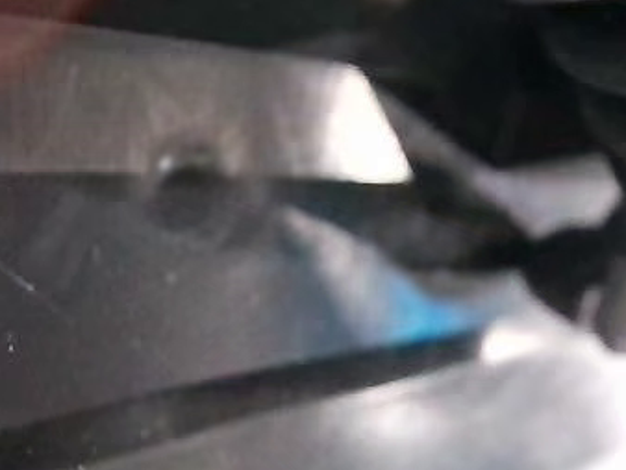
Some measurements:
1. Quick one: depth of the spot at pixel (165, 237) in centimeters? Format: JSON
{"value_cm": 8.4}
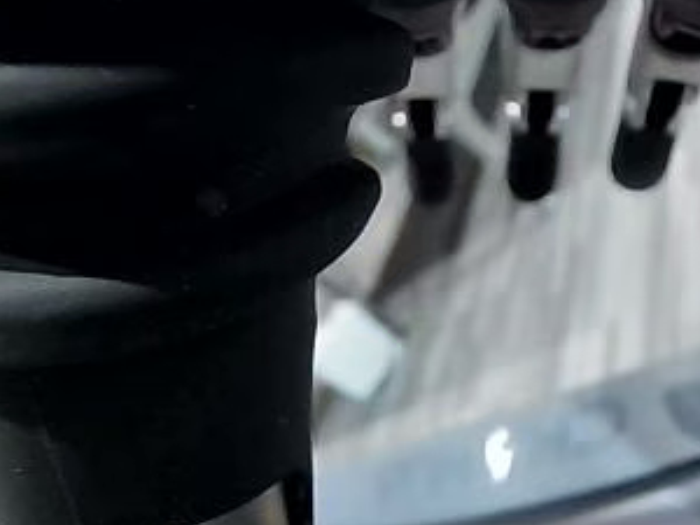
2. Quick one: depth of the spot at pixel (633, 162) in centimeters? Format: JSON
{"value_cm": 18.4}
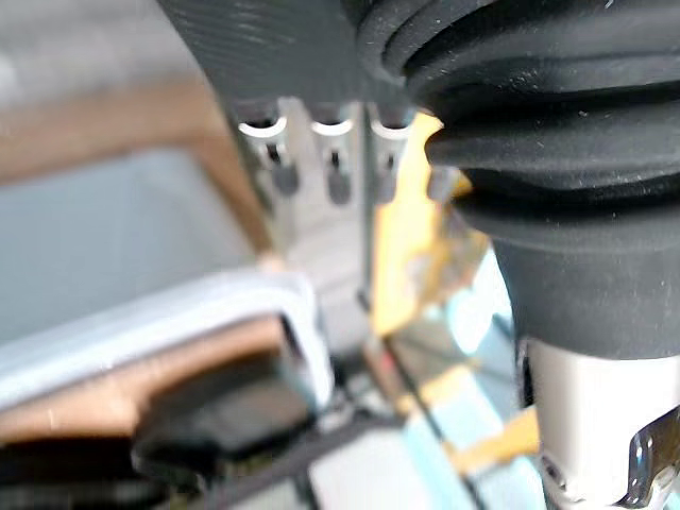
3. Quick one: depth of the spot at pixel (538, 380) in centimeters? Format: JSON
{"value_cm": 9.9}
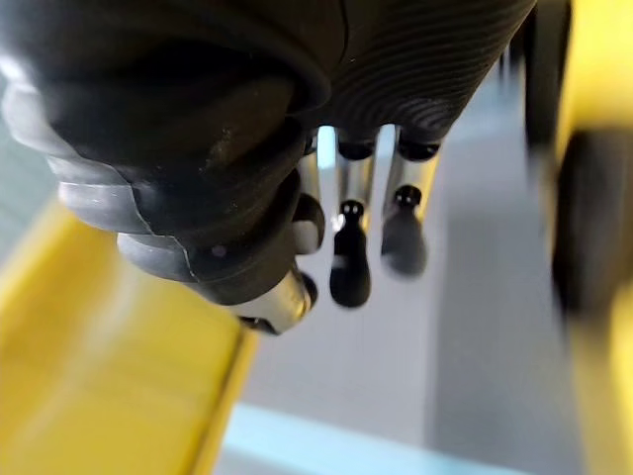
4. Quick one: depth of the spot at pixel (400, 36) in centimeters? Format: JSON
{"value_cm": 7.1}
